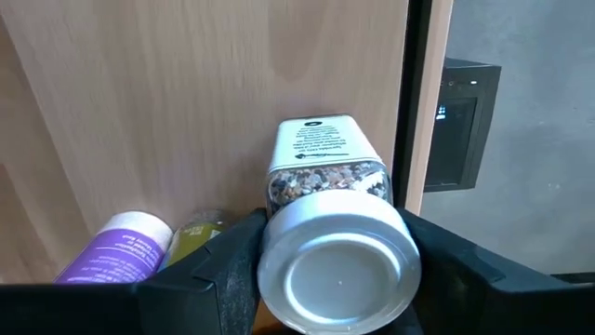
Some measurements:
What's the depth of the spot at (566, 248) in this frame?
Approx. 135.9 centimeters
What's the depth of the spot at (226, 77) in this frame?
Approx. 15.7 centimeters
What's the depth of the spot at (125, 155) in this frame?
Approx. 17.1 centimeters
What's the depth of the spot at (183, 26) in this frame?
Approx. 14.6 centimeters
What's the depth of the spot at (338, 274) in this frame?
Approx. 8.0 centimeters
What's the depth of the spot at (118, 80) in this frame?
Approx. 15.4 centimeters
